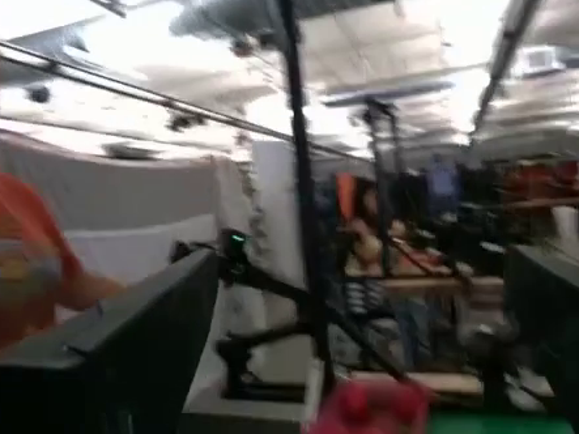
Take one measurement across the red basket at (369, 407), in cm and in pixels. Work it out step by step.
Physical size ~ 20.6 cm
Opposite edges: (322, 407), (428, 407)
Apparent size = 428 - 322 = 106 px
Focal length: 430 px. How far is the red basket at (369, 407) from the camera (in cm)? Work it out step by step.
Distance from the camera = focal length * physical size / apparent size = 430 * 20.6 / 106 = 83.6 cm
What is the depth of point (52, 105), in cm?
403.2
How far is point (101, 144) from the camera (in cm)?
439.2
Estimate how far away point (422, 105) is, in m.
5.041
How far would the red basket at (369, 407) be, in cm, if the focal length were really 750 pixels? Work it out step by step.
Distance from the camera = focal length * physical size / apparent size = 750 * 20.6 / 106 = 145.8 cm
